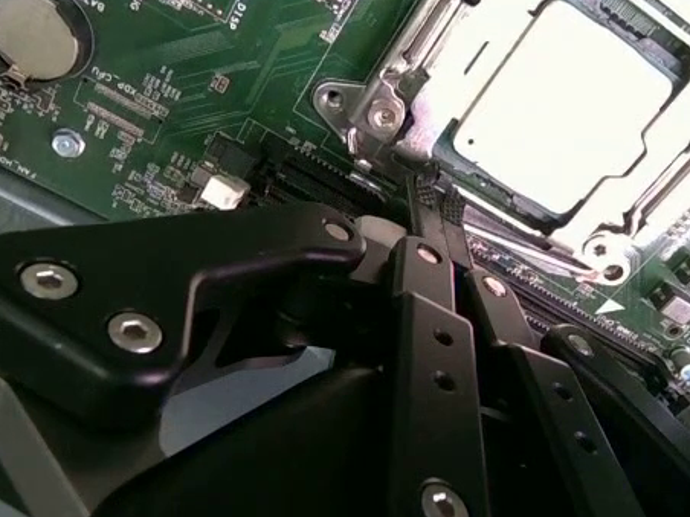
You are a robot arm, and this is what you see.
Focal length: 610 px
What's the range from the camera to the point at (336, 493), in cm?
7.2 cm.

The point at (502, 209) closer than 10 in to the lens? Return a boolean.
True

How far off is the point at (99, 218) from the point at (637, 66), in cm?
14.5 cm.

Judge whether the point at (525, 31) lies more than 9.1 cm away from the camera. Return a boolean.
True

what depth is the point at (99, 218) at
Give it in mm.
172 mm.

